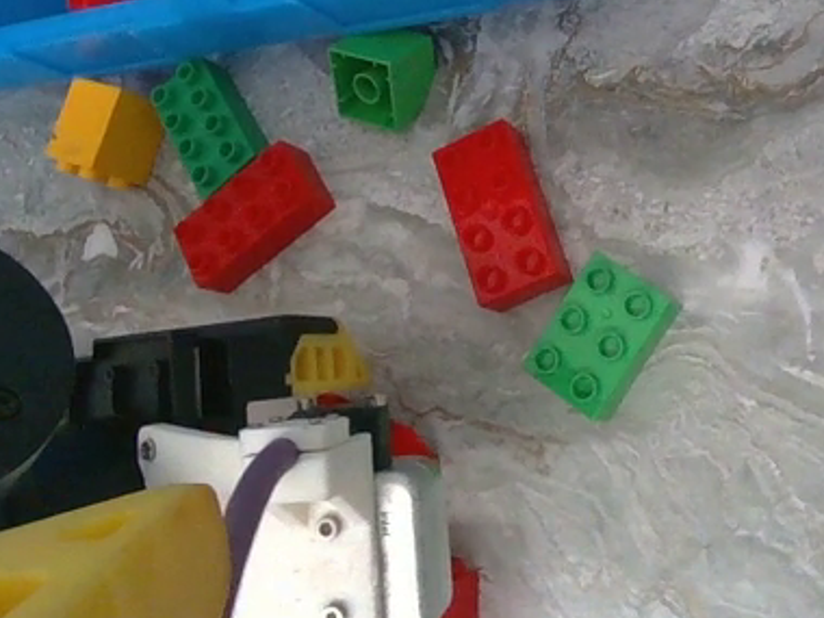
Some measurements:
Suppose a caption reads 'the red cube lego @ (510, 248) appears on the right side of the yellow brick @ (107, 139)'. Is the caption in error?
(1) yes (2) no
(2)
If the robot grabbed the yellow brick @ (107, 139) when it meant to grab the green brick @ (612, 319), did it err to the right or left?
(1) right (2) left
(2)
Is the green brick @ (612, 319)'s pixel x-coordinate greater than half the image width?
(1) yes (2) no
(1)
